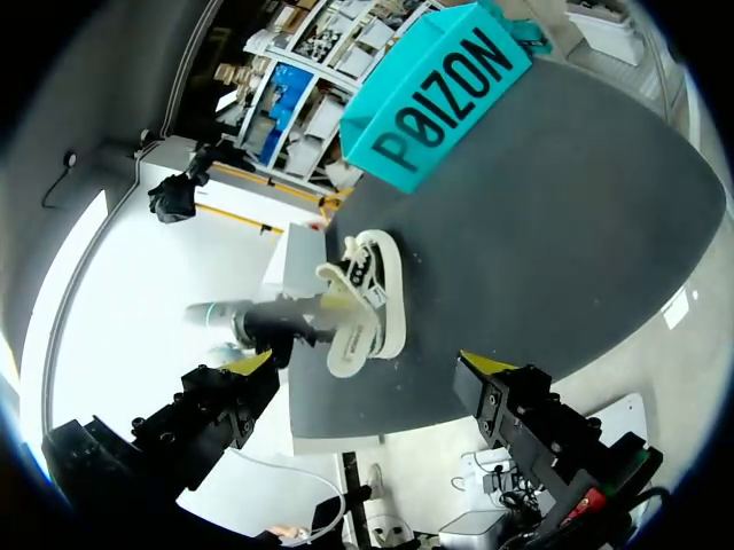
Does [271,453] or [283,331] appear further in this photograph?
[271,453]

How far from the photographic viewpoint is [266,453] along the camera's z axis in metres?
1.205

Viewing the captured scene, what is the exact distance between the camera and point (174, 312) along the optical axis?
1.355 metres

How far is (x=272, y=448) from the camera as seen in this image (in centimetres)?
124.7

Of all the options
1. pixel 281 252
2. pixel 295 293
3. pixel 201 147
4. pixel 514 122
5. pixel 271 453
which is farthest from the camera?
pixel 201 147

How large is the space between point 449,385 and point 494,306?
0.121 metres

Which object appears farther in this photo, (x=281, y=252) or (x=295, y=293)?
(x=281, y=252)

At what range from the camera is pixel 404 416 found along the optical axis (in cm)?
33.1

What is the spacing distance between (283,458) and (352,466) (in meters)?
0.563

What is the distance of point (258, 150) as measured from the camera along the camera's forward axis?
2.381m

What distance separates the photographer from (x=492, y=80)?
27.7 cm

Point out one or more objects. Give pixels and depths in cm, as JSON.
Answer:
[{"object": "teal shoebox", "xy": [443, 97], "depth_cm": 31.3}, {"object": "shoe", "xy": [368, 275], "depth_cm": 41.3}]

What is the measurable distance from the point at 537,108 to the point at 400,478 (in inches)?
68.56

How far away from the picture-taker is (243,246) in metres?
1.966

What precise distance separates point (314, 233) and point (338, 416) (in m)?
0.603

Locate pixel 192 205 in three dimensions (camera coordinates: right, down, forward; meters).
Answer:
(-1.205, -0.453, 1.295)

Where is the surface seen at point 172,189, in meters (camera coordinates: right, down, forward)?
(-1.339, -0.563, 1.185)

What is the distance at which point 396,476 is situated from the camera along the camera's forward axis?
3.653 feet
